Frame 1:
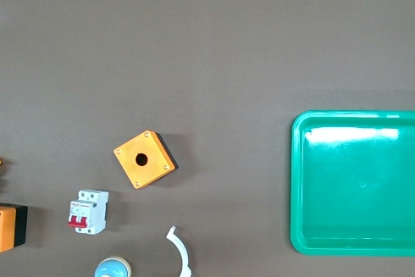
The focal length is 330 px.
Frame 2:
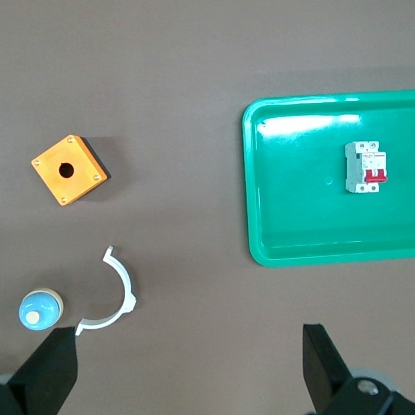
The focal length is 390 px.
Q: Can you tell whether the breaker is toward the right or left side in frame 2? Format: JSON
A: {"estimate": "right"}
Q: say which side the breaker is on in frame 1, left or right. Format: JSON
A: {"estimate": "left"}
